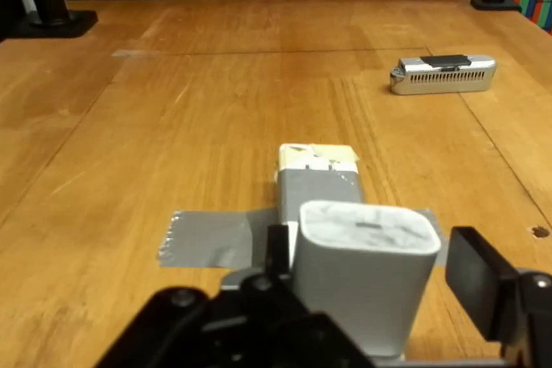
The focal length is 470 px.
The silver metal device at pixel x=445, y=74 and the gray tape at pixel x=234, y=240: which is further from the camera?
silver metal device

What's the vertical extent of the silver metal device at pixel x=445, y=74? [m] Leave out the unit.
0.026

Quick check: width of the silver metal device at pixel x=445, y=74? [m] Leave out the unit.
0.030

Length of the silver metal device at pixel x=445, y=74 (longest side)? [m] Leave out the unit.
0.090

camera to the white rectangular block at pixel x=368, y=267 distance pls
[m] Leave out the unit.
0.140

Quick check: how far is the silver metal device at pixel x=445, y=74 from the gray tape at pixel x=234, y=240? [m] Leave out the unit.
0.254

